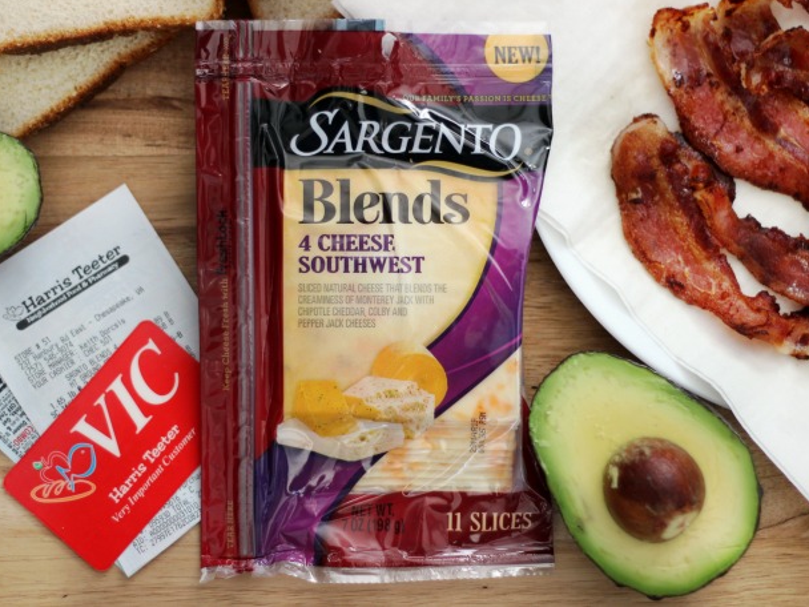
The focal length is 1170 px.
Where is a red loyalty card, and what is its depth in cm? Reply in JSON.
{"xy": [115, 447], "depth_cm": 46.3}
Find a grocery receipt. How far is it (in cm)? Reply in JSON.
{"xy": [84, 322], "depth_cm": 46.6}
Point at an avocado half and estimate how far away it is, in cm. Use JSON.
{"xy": [618, 422], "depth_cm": 42.4}
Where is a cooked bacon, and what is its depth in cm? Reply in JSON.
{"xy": [697, 253], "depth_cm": 45.7}
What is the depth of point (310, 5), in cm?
47.4
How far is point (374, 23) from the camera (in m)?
0.45
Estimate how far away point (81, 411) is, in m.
0.46
